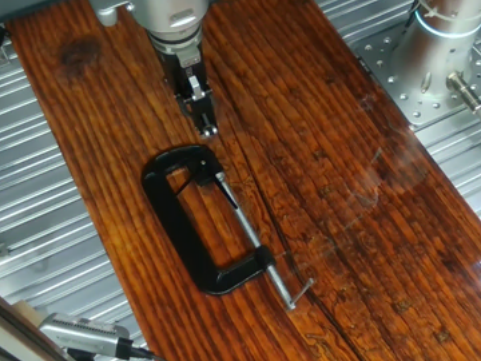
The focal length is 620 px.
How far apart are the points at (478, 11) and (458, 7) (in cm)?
4.4
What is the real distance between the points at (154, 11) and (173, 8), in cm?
2.2
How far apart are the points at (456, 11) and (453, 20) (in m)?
0.022
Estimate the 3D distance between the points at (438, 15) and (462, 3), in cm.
5.0
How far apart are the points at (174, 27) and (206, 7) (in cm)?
5.1
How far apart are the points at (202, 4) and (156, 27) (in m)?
0.061
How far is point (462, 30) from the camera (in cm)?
107.0
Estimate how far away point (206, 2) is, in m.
0.756
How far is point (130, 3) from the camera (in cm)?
72.6
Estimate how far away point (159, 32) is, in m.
0.745
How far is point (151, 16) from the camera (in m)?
0.722
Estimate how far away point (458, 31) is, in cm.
107.2
